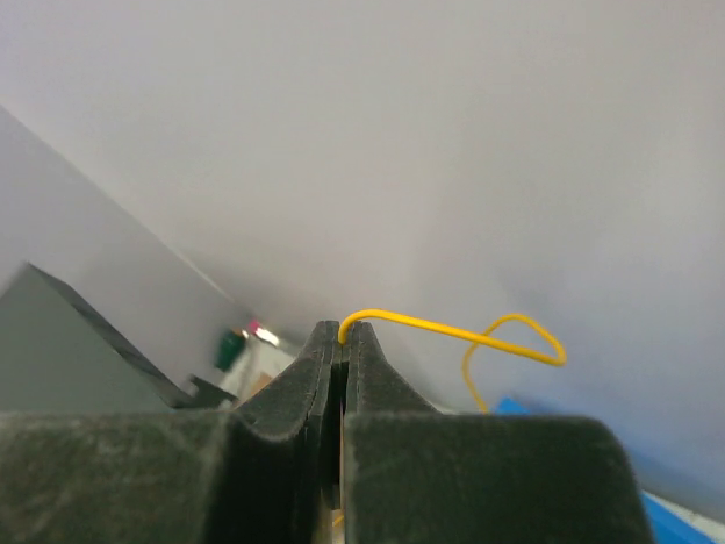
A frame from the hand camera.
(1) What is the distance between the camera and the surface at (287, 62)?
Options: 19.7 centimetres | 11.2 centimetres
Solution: 19.7 centimetres
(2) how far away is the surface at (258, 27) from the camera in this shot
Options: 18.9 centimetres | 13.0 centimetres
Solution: 18.9 centimetres
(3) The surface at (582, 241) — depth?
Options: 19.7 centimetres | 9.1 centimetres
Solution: 19.7 centimetres
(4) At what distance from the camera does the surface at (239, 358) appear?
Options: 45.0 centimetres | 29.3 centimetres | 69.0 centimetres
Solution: 69.0 centimetres
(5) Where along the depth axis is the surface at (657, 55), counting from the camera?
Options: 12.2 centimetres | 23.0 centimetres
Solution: 12.2 centimetres
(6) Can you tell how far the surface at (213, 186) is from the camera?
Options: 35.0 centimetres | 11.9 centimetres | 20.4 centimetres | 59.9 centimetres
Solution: 35.0 centimetres
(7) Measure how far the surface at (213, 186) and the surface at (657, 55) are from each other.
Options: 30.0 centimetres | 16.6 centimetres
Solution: 30.0 centimetres
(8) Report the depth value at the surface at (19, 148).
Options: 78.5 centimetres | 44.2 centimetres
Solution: 44.2 centimetres
